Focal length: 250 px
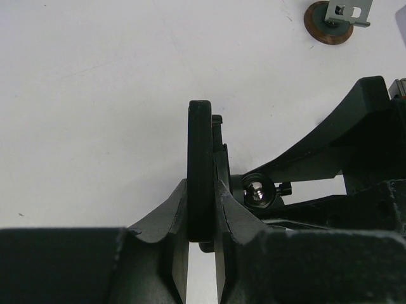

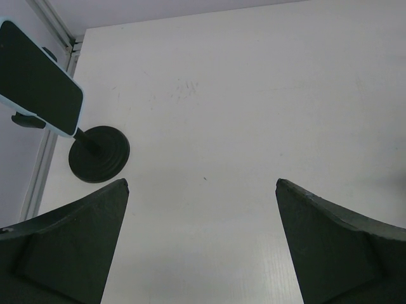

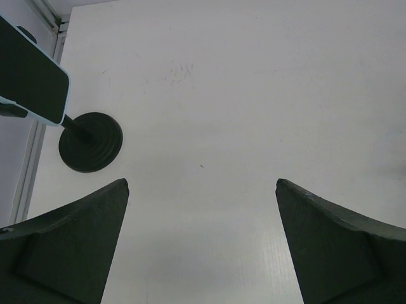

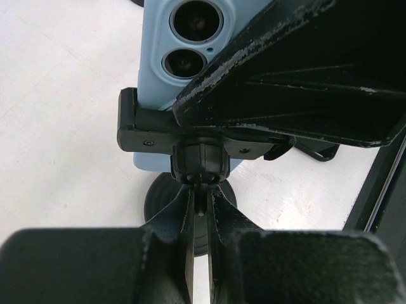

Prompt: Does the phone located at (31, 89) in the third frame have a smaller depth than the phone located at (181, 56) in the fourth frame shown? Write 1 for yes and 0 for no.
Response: 0

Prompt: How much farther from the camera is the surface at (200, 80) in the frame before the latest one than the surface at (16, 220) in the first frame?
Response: 14.0 cm.

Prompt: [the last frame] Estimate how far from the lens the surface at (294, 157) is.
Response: 34.5 cm.

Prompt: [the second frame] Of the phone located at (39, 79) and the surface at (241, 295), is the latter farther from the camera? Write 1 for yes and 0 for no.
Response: 1

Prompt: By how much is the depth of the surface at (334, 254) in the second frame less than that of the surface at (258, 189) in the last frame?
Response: 24.4 cm.

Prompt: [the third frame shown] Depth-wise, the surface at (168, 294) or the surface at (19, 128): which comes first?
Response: The surface at (168, 294).

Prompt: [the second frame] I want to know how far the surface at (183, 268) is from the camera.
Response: 36.3 cm.

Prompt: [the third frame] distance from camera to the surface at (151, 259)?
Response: 35.9 cm.

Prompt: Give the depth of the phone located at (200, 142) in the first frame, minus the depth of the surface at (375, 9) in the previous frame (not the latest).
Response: -36.1 cm.

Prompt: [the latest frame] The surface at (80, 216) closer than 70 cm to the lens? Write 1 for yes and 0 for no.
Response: 1

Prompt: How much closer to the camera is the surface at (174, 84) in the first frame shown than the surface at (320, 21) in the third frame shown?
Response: 8.9 cm.

